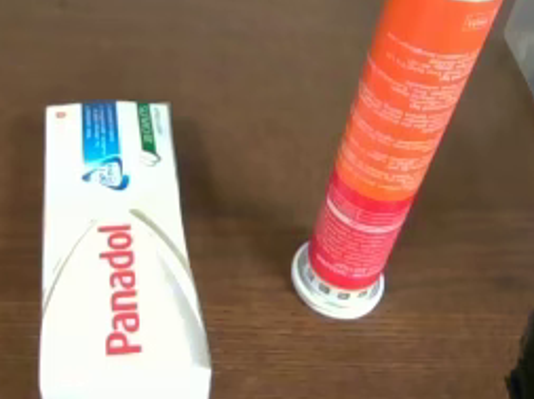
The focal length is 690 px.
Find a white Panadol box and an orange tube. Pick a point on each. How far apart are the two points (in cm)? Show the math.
White Panadol box: pixel (123, 260), depth ≈ 22.6 cm
Orange tube: pixel (402, 119), depth ≈ 18.9 cm
Gap across the image ≈ 9.3 cm
Depth gap = 22.6 - 18.9 = 3.7 cm
Straight-line distance = √(gap across the image² + depth gap²) = √(9.3² + 3.7²) = 10.0 cm
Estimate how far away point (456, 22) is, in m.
0.17
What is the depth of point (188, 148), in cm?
31.0
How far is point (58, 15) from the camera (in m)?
0.38
